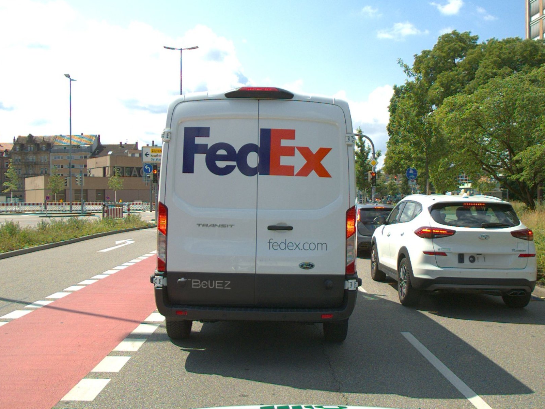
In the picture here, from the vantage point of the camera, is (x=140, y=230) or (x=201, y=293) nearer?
(x=201, y=293)

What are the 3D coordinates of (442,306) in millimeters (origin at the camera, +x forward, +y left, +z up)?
(8074, -2498, -1431)

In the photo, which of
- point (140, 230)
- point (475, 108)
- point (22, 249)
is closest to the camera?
point (22, 249)

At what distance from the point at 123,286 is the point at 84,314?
2.43m

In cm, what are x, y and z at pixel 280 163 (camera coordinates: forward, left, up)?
(517, -8, 37)

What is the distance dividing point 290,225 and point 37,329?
11.3 feet

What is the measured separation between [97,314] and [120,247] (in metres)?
10.2

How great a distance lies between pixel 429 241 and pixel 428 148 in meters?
12.7

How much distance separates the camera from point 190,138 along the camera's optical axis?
5255 millimetres

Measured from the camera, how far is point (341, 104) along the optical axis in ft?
17.5

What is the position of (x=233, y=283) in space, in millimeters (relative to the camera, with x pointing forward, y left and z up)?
(5111, 359, -695)

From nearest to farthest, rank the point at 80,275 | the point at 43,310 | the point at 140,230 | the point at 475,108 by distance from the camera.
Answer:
the point at 43,310
the point at 80,275
the point at 140,230
the point at 475,108

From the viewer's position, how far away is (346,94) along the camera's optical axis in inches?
206

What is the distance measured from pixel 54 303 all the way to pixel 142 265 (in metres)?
4.80

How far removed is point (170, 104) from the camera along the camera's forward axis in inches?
206

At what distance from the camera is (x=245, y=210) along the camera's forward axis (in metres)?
5.19

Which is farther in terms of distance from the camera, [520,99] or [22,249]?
[520,99]

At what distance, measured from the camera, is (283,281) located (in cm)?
509

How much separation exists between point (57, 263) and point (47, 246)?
351 cm

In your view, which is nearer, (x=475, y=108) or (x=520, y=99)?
(x=520, y=99)

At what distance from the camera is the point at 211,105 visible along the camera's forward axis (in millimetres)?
5278

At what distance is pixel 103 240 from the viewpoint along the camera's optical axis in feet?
64.5

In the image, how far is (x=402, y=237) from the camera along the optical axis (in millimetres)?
8887
